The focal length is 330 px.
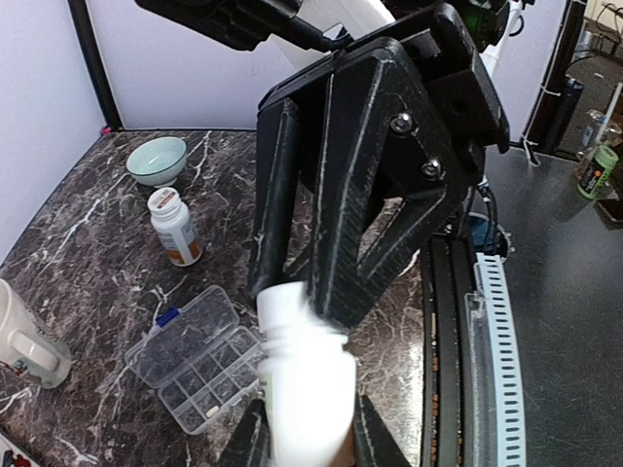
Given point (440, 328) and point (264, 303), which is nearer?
point (264, 303)

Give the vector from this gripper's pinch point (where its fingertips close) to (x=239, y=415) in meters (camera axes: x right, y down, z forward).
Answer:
(-0.069, 0.137, 0.220)

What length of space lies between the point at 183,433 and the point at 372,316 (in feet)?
1.087

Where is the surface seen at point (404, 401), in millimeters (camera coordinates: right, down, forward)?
(108, 179, 317)

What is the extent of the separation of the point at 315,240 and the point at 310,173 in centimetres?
5.0

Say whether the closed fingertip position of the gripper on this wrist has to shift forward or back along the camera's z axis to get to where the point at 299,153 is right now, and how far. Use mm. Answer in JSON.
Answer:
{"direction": "forward", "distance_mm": 26}

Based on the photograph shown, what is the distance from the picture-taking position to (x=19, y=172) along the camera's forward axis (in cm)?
49.0

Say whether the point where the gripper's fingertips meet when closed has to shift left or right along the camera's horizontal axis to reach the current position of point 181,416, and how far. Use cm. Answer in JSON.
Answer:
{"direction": "left", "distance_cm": 3.8}

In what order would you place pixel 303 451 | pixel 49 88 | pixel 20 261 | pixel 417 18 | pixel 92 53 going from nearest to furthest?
pixel 303 451 → pixel 417 18 → pixel 20 261 → pixel 49 88 → pixel 92 53

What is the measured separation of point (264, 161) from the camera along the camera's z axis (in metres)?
0.118

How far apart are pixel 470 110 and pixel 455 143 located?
0.051 feet

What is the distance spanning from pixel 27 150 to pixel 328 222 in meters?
0.723

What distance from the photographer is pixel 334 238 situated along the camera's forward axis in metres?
0.084

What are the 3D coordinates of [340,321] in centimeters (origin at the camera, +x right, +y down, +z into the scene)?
(0.9, 2.2, 8.4)

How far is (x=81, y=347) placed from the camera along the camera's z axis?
1.161ft

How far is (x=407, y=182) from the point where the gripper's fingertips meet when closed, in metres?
0.083

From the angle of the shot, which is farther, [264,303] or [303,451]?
[264,303]

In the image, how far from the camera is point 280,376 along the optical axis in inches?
3.14

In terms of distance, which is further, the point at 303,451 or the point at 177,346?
the point at 177,346

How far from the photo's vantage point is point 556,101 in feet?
1.707

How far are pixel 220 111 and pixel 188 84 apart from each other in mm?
101

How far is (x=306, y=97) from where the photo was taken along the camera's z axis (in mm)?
118

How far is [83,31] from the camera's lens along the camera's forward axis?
1.809ft

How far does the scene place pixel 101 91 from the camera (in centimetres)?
68.0

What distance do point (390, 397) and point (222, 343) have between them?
0.199 m

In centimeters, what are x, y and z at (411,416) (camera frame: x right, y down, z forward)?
(11.4, 19.3, 30.5)

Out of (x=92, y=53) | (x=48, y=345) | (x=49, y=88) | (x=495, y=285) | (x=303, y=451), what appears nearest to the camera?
(x=303, y=451)
